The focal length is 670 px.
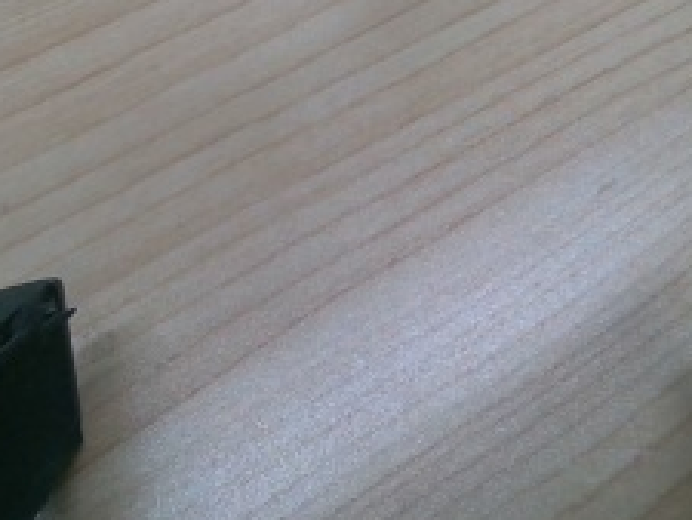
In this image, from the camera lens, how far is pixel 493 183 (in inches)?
4.56

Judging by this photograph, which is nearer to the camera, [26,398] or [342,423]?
[26,398]

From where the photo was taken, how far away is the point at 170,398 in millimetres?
98

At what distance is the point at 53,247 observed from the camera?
0.359 ft

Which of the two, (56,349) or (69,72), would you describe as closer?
(56,349)

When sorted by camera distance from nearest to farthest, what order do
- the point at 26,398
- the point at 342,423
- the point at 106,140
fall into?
1. the point at 26,398
2. the point at 342,423
3. the point at 106,140

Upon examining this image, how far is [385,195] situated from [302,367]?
1.31 inches

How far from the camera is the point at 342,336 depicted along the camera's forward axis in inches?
4.05

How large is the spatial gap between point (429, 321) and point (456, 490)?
0.083 feet

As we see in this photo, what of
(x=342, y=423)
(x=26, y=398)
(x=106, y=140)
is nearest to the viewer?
(x=26, y=398)

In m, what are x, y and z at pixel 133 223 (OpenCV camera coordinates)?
(-0.036, -0.006, 0.111)

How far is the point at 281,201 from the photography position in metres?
0.114

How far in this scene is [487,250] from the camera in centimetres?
11.0

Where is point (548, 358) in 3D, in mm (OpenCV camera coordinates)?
(31, 15, 102)

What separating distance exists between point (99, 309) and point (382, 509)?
53 millimetres

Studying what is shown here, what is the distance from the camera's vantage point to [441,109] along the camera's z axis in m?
0.123

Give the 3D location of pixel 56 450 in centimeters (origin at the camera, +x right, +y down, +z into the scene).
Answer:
(-3.6, 2.4, 8.1)

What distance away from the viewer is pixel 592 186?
0.379ft

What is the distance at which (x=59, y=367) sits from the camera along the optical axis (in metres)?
0.081

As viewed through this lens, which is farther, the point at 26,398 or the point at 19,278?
the point at 19,278

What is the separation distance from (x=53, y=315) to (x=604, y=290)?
8.1cm

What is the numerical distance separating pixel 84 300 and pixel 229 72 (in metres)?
0.051
